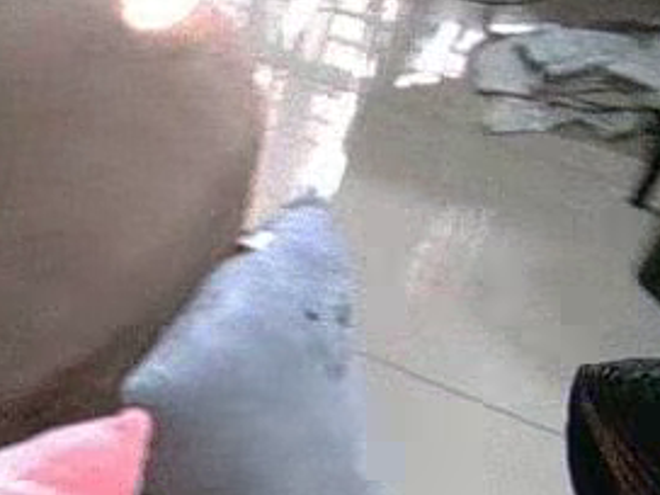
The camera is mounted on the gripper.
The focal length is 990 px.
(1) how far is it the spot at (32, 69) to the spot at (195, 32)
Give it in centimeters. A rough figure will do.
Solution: Just about 17cm.
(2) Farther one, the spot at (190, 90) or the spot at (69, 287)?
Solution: The farther one is the spot at (190, 90).
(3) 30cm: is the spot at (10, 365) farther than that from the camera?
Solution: Yes.
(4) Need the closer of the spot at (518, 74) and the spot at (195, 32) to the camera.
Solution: The spot at (195, 32) is closer.
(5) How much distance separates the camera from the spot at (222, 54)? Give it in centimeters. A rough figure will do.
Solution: I'd estimate 86cm.
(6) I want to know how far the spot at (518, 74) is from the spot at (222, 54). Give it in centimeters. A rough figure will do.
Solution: Looks like 84cm.
